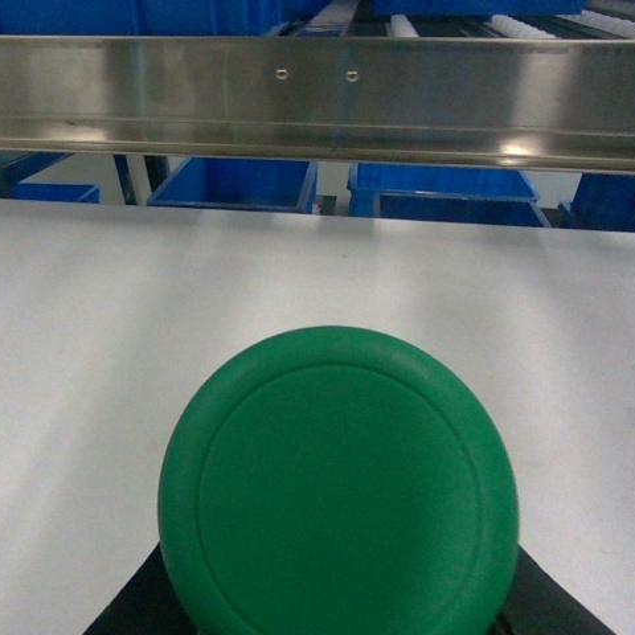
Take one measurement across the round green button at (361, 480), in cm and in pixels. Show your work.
Physical span: about 4.2 cm
Edge pixels: (160, 480), (513, 480)
Span in pixels = 513 - 160 = 353 px
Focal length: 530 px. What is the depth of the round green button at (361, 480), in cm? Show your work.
Distance from the camera = focal length * physical span / span in pixels = 530 * 4.2 / 353 = 6.3 cm
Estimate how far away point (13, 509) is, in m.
0.324
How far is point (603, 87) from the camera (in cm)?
38.2
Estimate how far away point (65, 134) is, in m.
0.444
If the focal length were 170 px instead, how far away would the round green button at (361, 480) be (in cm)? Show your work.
Distance from the camera = focal length * physical span / span in pixels = 170 * 4.2 / 353 = 2.0 cm
